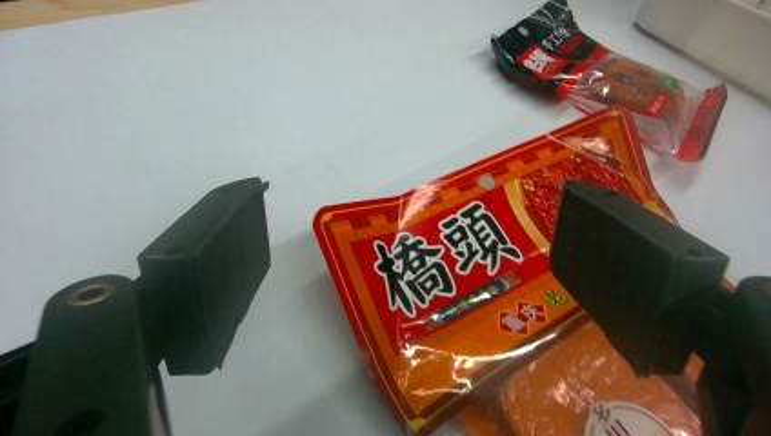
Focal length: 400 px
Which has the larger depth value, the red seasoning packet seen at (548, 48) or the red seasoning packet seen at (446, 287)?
The red seasoning packet seen at (548, 48) is the farther one.
